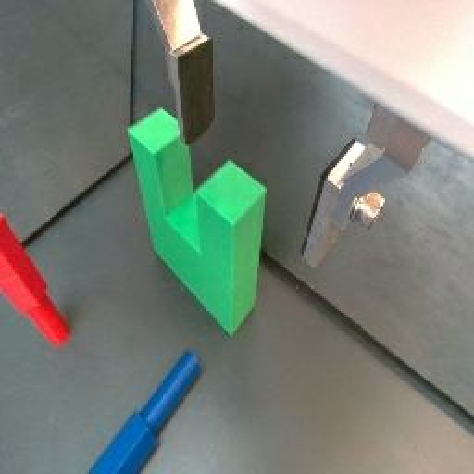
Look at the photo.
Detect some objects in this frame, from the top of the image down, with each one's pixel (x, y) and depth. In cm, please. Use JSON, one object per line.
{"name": "green U-shaped block", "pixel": [210, 237], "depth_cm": 18.5}
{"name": "red plastic peg", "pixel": [21, 280], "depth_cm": 17.8}
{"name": "blue plastic peg", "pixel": [136, 441], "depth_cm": 17.7}

